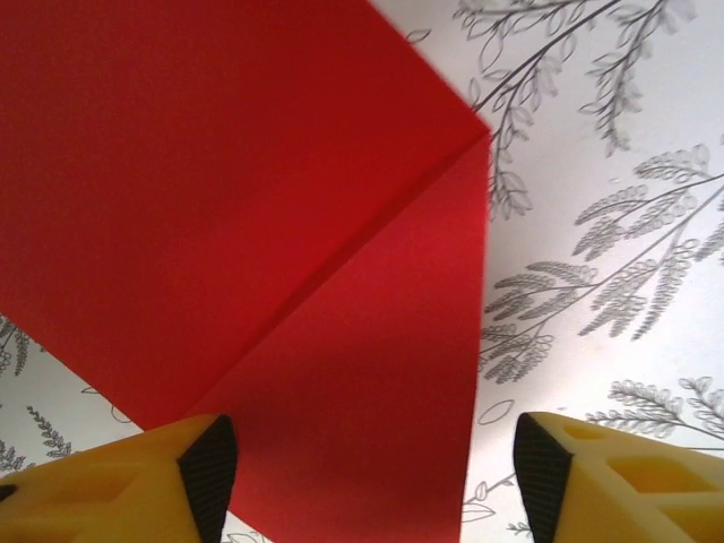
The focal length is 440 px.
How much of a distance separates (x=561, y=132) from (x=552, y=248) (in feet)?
0.09

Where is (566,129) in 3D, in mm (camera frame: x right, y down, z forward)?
(49, -35, 108)

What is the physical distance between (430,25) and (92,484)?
0.381 feet

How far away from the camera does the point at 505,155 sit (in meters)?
0.11

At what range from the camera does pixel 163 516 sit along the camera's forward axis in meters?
0.06

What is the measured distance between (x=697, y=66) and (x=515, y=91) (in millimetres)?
42

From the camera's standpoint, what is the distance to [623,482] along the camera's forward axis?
0.06 metres

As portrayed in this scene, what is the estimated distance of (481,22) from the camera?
10.4 centimetres

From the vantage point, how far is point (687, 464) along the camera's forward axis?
6.6 cm

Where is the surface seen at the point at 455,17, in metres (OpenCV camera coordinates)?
(0.021, -0.061, 0.105)

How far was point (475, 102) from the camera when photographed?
0.11 m

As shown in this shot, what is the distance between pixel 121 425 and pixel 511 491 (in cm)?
11.8

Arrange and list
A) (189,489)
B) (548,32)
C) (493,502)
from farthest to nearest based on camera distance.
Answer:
(493,502) → (548,32) → (189,489)

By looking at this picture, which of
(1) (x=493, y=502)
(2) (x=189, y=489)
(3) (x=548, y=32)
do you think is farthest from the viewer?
(1) (x=493, y=502)

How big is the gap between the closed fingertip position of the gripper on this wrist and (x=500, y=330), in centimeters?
4.6

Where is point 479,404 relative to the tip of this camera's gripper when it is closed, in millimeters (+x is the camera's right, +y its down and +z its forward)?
(30, 3, 29)

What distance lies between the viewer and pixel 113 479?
7.0 centimetres

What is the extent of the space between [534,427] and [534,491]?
13mm

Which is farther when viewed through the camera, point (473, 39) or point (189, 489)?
point (473, 39)

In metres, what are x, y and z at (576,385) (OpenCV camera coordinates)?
(0.057, 0.031, 0.120)

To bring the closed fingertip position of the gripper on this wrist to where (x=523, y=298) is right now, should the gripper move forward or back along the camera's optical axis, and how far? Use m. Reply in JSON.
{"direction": "forward", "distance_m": 0.022}

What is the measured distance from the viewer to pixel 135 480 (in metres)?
0.07

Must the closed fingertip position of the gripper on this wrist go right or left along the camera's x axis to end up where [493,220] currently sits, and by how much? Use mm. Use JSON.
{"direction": "right", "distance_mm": 31}

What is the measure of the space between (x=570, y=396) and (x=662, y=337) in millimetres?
28

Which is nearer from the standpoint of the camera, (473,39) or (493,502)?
(473,39)

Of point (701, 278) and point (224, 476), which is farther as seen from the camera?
point (701, 278)

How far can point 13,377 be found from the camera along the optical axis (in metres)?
0.13
